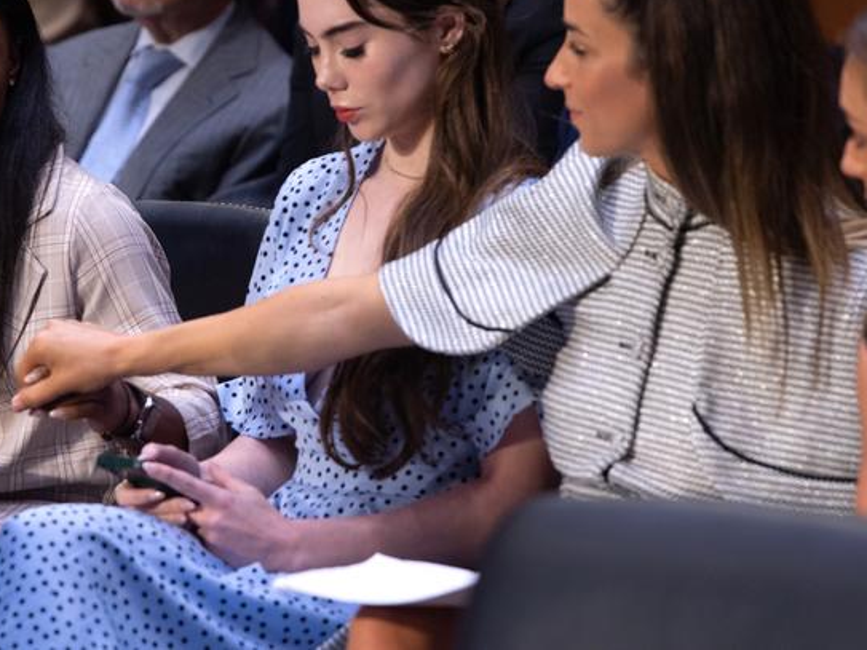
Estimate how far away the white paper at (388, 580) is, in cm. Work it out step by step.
Edge pixels: (272, 581), (478, 581)
True size ~ 17.5 cm
Apparent size = 478 - 272 = 206 px
Focal length ~ 4010 px
Distance = focal length * true size / apparent size = 4010 * 17.5 / 206 = 340.7 cm
